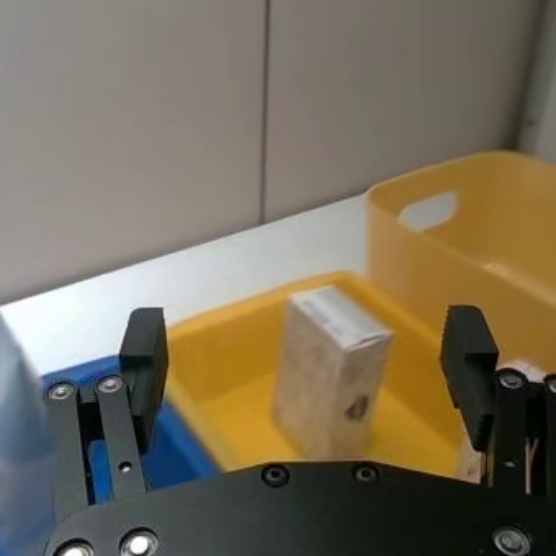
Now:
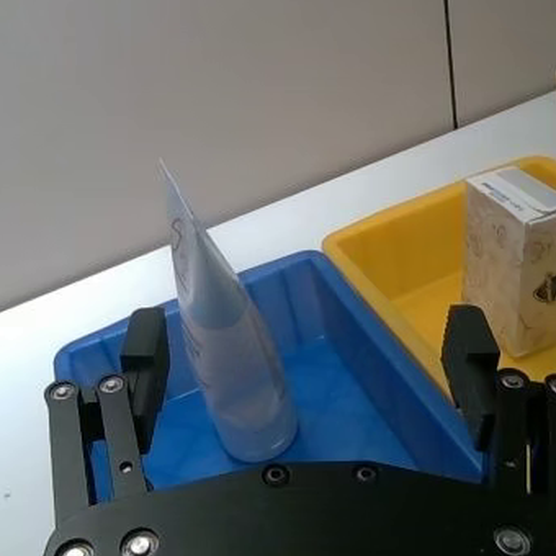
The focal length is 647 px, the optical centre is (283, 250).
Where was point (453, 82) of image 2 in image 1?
[265, 182]
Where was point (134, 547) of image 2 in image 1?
on the gripper
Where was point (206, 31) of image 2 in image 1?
[25, 102]
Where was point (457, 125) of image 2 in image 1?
[263, 220]
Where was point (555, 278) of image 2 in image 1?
[363, 399]
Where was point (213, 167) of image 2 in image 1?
[12, 243]
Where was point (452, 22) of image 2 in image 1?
[270, 127]
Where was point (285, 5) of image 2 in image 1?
[113, 88]
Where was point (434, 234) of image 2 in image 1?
[247, 340]
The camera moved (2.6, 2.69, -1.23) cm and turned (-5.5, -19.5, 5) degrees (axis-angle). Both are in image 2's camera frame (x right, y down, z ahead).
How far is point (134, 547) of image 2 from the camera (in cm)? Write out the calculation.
Match in image 1: it moves with the camera, so can't triangulate
Depth by eye ≈ 11.3 cm
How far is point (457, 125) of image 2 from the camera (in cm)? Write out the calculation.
Match in image 1: (263, 220)
Lens distortion: small
Without the rotation = (263, 220) rotated by (5.5, 19.5, -5) degrees = (485, 146)
Parallax in x = 485 − 457 = 28 px
Pixels from centre = 485 − 283 = 202 px
Depth = (focal length × move right − pixels from centre × move ahead) ÷ parallax = (647 × 2.6 − 202 × (-1.23)) ÷ 28 = (1682.2 − (-248.46)) ÷ 28 = 1930.66 ÷ 28 = 69.0 cm
